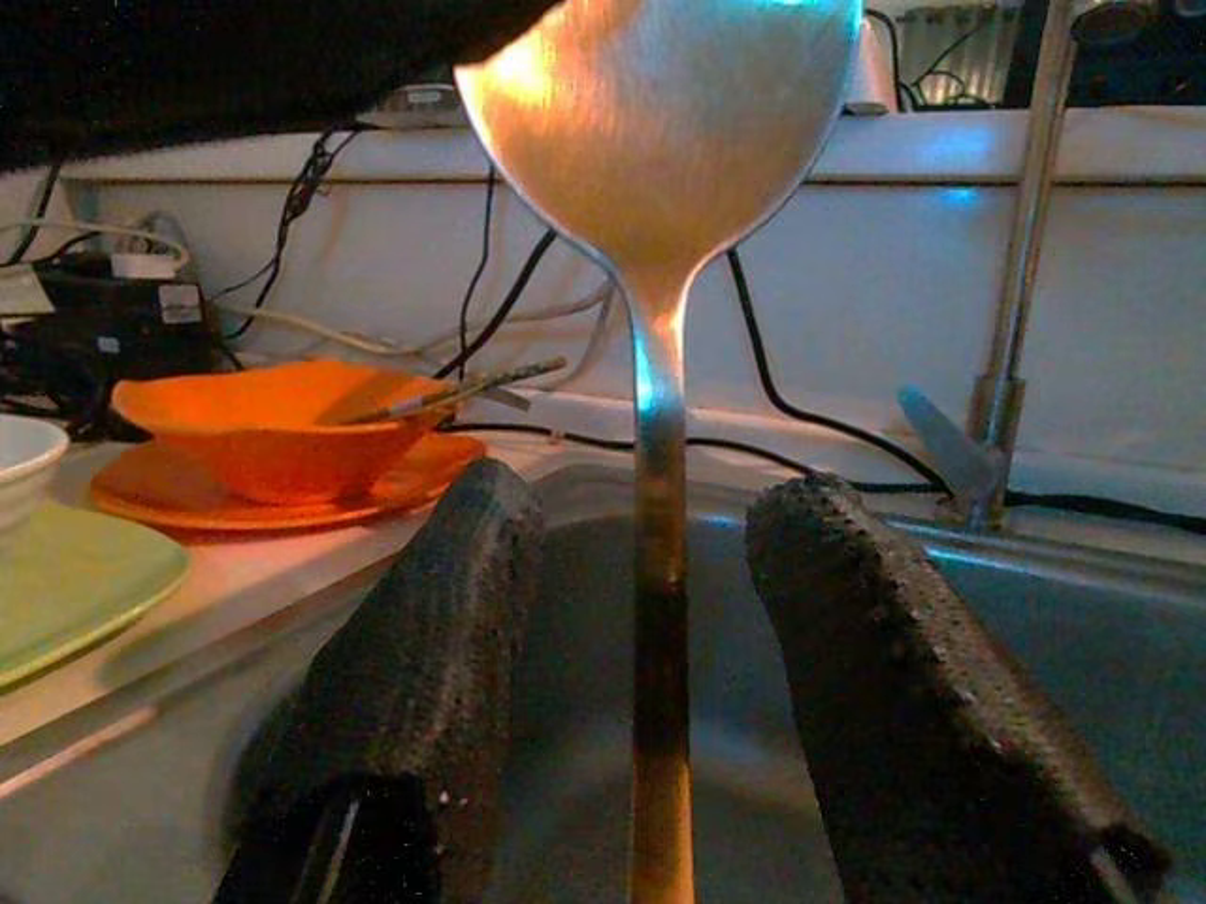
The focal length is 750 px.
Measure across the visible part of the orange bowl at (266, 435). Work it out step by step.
Real size: about 13.1 cm
Endpoints: (168, 445), (438, 420)
Apparent size = sqrt((438 - 168)^2 + (445 - 420)^2) = 271 px
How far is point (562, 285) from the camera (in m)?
0.54
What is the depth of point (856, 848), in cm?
6.9
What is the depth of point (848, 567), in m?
0.08
